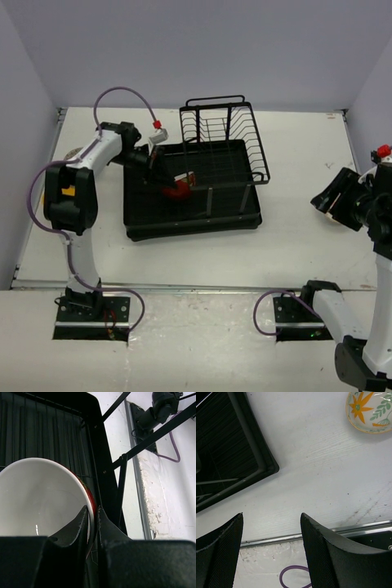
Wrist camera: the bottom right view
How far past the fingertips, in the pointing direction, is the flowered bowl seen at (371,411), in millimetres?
about 275 millimetres
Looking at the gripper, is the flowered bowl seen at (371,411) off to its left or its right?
right
